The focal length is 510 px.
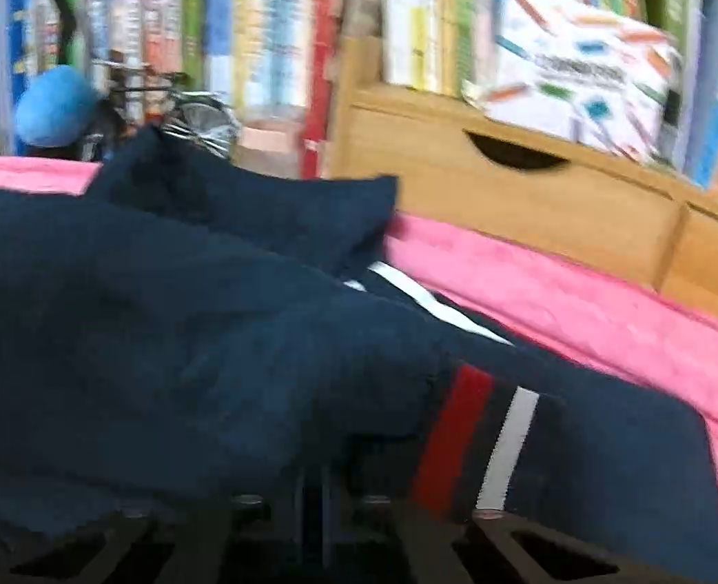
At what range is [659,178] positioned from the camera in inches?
11.57

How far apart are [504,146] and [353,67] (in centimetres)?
11.5

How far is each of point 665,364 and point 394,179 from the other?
186 mm

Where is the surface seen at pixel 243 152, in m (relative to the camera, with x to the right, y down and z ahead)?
(-0.085, -0.107, 0.377)

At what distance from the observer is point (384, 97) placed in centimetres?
33.6

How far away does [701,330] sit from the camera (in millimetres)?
293

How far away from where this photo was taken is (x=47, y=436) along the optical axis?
13.1cm

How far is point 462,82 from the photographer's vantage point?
369mm

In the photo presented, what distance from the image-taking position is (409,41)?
1.205ft

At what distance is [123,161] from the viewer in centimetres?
27.8

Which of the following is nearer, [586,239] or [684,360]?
[684,360]

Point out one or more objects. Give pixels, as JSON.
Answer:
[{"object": "cuff", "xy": [473, 447]}]

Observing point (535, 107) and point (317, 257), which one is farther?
point (535, 107)

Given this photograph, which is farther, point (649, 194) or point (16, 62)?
point (16, 62)

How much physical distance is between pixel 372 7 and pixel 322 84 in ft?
0.257

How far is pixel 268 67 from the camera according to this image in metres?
0.377

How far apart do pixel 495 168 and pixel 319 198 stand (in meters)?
0.119

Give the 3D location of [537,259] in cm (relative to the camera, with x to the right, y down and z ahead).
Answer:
(11.6, -2.3, 32.4)
